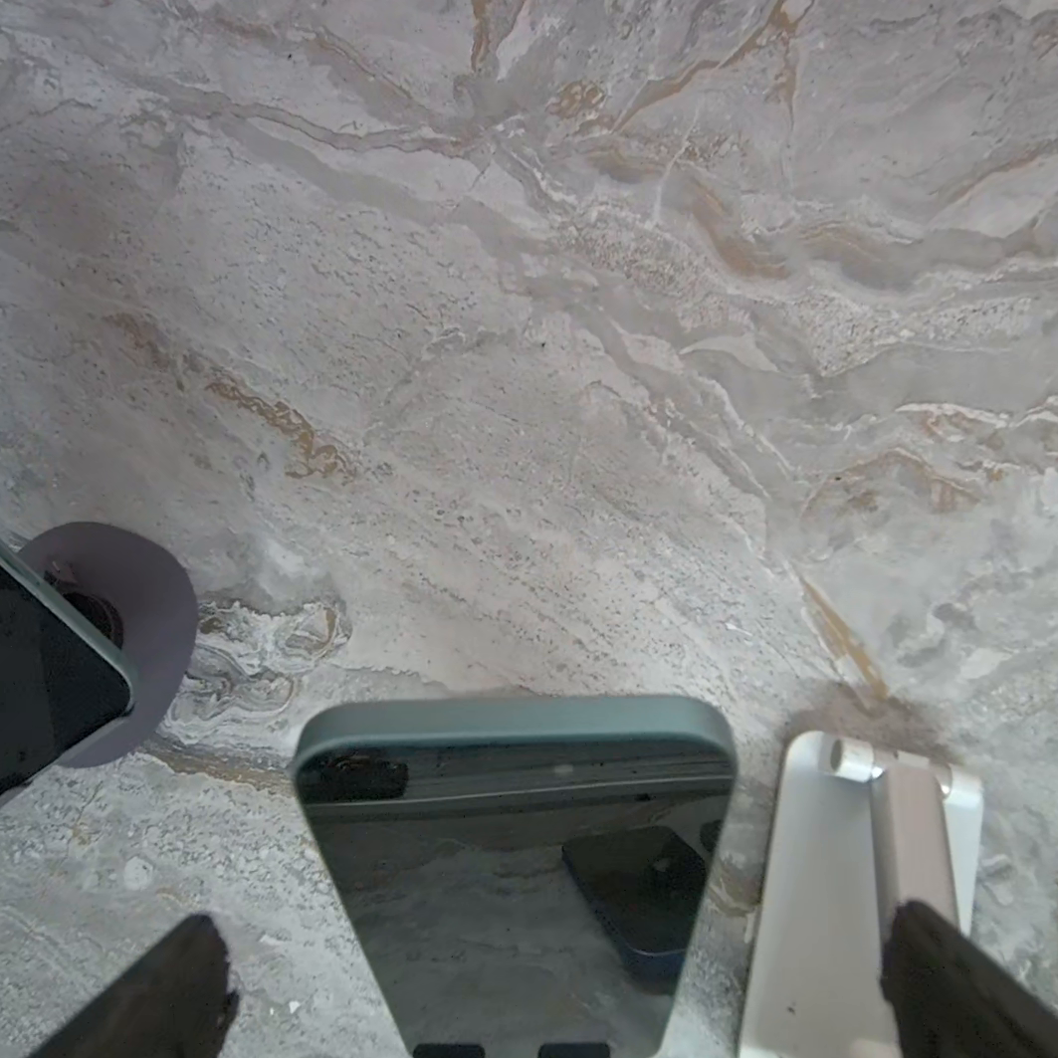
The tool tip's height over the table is 14.5cm.
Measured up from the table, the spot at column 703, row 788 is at 13.4cm.
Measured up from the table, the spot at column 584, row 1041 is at 4.6cm.
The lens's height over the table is 24.7cm.
